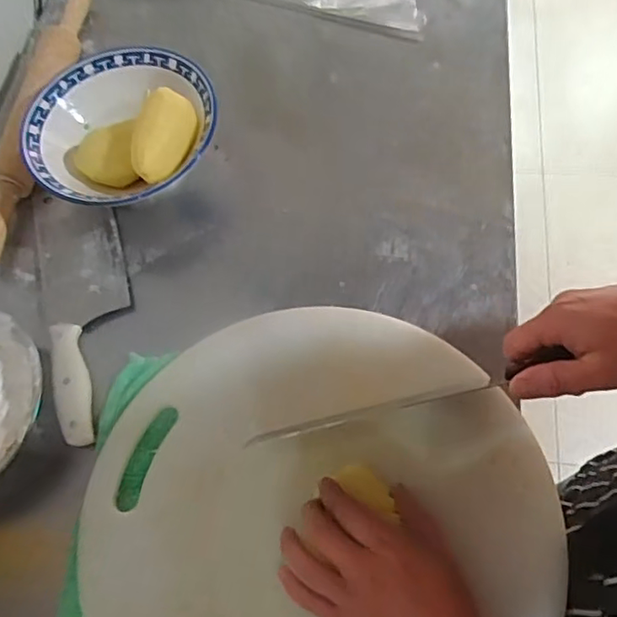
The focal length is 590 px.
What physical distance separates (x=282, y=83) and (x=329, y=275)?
0.258 metres

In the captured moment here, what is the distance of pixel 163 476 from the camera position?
0.504m

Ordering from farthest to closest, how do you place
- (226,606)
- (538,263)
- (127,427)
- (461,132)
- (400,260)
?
(538,263) > (461,132) > (400,260) > (127,427) > (226,606)

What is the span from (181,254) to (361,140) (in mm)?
230

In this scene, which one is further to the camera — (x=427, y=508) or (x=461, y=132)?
(x=461, y=132)

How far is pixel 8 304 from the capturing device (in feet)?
1.934

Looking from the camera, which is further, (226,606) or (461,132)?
(461,132)

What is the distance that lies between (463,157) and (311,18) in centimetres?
27.2

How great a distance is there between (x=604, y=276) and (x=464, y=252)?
128.1 centimetres

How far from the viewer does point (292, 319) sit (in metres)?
0.542

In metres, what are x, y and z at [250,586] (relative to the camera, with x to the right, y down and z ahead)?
(-0.046, 0.220, 0.471)

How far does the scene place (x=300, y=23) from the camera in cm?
72.9

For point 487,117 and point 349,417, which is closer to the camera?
point 349,417

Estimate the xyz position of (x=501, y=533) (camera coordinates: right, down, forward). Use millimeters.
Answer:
(146, 171, 452)

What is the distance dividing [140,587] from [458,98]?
578 mm

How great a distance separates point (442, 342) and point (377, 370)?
0.211 feet

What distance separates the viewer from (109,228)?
0.619 m

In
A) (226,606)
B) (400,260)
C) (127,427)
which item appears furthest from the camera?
(400,260)

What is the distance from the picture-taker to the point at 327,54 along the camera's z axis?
695 millimetres

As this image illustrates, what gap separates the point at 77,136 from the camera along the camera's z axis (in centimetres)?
60.5

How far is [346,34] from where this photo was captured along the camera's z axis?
28.18 inches

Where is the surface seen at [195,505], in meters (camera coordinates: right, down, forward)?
(-0.094, 0.165, 0.497)

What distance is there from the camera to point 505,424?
0.495 m
